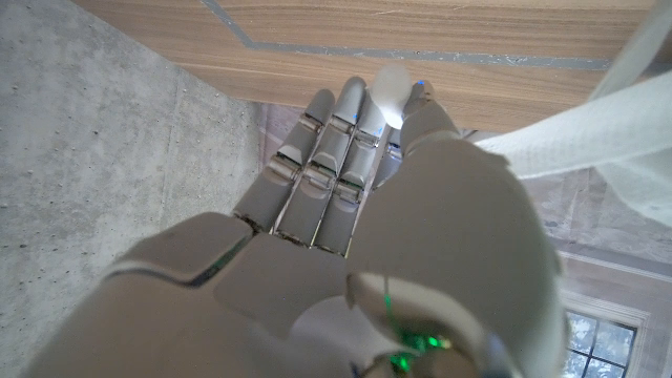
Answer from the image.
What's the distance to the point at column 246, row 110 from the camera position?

Depth: 67.7cm.

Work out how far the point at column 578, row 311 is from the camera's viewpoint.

44.3cm from the camera.

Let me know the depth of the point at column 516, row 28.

Roughly 21.2cm.

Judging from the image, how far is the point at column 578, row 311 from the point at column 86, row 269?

~87.0cm

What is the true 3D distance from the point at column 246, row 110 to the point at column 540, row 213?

roughly 75.0cm

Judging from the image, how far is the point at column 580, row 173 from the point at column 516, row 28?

The distance is about 40.4cm.

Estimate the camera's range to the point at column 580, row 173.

The camera is 45.5cm from the point at column 580, row 173.

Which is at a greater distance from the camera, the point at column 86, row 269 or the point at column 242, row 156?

I'd go with the point at column 242, row 156.

